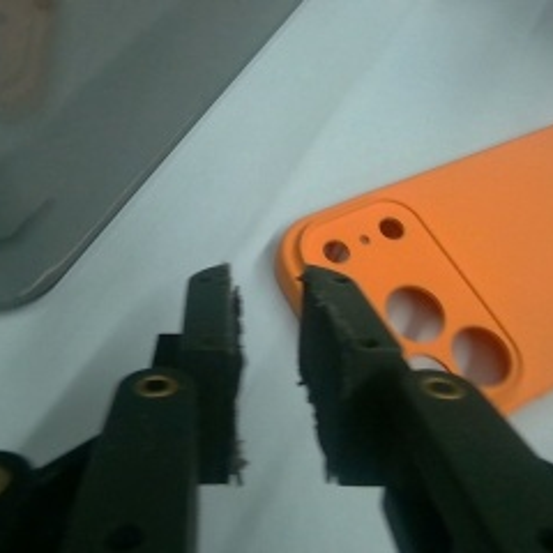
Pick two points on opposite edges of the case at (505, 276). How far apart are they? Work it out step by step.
Physical size ≈ 8.0 cm
Edges: (463, 160), (548, 391)
Apparent size = sqrt((548 - 463)^2 + (391 - 160)^2) = 246 px
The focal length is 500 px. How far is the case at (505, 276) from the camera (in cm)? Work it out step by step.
Distance = focal length * physical size / apparent size = 500 * 8.0 / 246 = 16.3 cm
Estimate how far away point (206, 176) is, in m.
0.172
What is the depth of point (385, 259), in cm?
14.9
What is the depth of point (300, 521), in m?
0.127
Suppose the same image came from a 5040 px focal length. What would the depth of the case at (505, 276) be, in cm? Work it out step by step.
Distance = focal length * physical size / apparent size = 5040 * 8.0 / 246 = 163.9 cm
